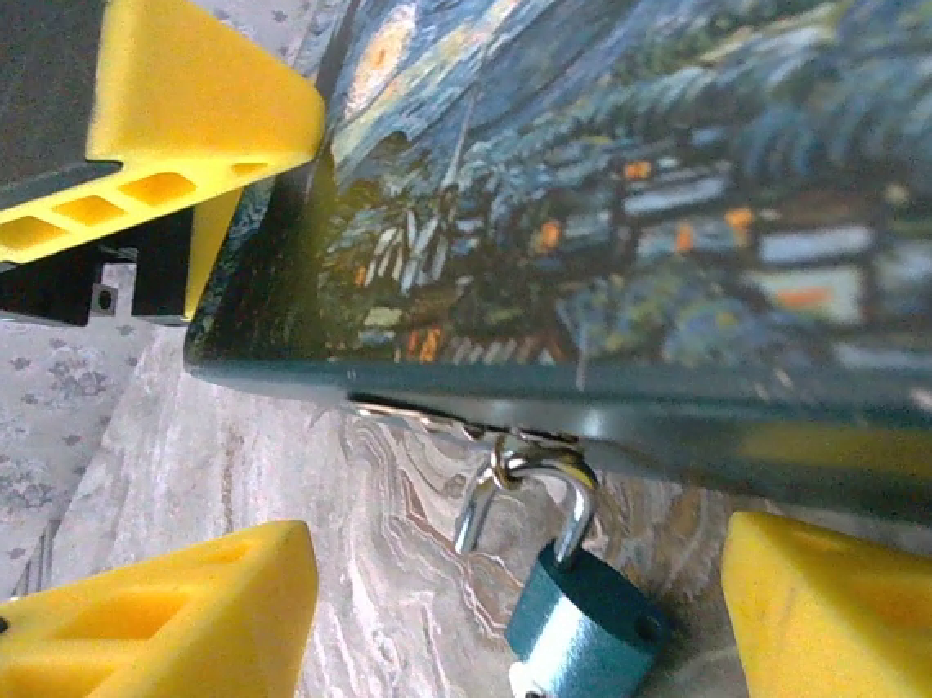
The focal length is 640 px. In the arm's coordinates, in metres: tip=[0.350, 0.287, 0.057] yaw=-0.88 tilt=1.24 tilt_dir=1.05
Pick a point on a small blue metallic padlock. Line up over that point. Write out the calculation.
Small blue metallic padlock: at (584, 633)
Where the gripper would land: (662, 585)
Gap right in the picture ≈ -0.007 m
Gap up in the picture ≈ -0.008 m
Picture right, in the arm's axes = (cos(yaw), sin(yaw)) = (cos(-0.88), sin(-0.88)) = (0.637, -0.771)
Picture up, in the arm's axes = (-sin(yaw), cos(yaw)) = (0.771, 0.637)
Move = gap right * picture right + gap up * picture up = -0.007 * (0.637, -0.771) + (-0.008) * (0.771, 0.637) = (-0.011, 0.000) m
Goal = tip + move = (0.350, 0.287) + (-0.011, 0.000) = (0.339, 0.287) m
Distance to move = sqrt((-0.011)^2 + 0.000^2) = 0.011 m
Lined up before the move (within 0.02 m)? 0.011 < 0.02, so yes
